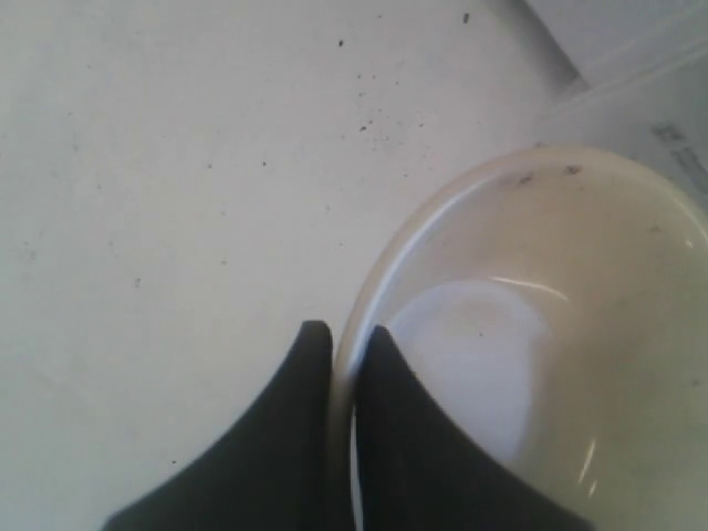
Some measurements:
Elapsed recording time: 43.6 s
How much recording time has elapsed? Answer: 43.6 s
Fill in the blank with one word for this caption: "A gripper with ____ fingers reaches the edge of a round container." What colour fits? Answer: Black
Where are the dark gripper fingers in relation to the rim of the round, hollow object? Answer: The dark gripper fingers are on either side of the rim.
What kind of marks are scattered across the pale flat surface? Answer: small dark specks
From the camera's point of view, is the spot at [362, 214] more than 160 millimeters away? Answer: Yes.
